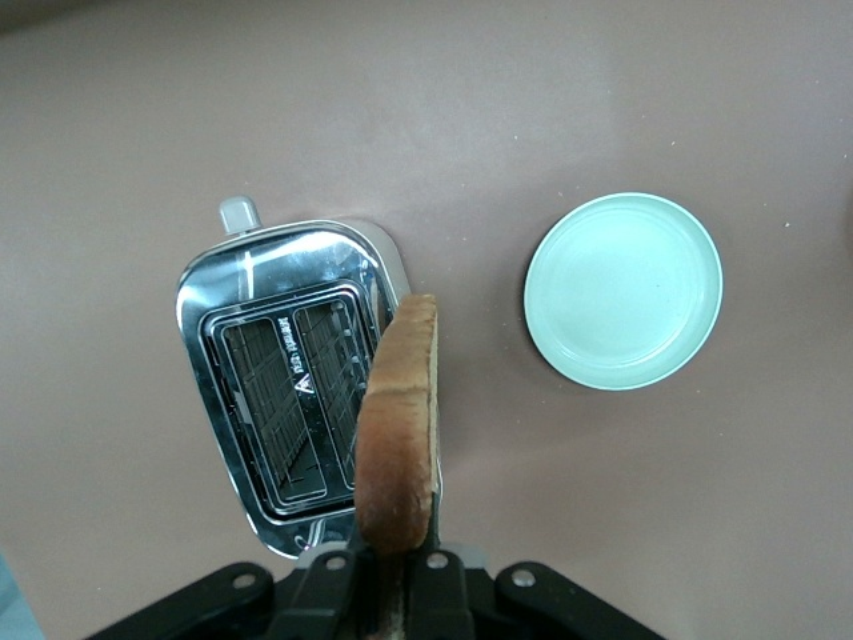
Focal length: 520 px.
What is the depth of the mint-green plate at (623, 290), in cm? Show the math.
True size ≈ 19.7 cm
Opposite edges: (525, 292), (721, 292)
Apparent size = 721 - 525 = 196 px
Depth = focal length * true size / apparent size = 520 * 19.7 / 196 = 52.3 cm
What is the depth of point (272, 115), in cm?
49.5
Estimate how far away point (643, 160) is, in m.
0.508
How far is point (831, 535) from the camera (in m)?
0.596
